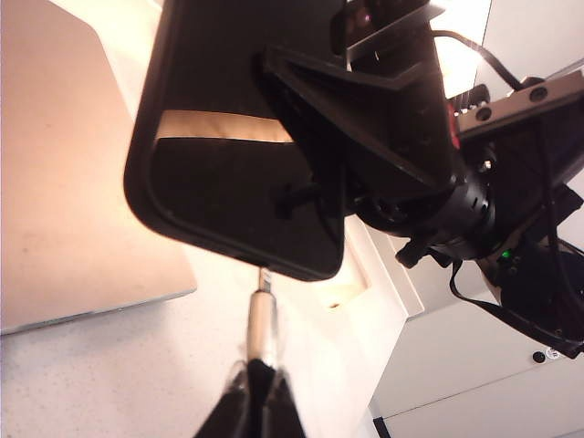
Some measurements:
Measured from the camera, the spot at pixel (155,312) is 11.0 inches away.
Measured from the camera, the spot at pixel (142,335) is 10.2 inches away.
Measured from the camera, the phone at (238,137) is 5.0 inches away.
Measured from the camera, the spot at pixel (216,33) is 5.0 inches away.
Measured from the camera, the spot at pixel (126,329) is 9.8 inches away.
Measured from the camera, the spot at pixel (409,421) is 88.9 inches away.
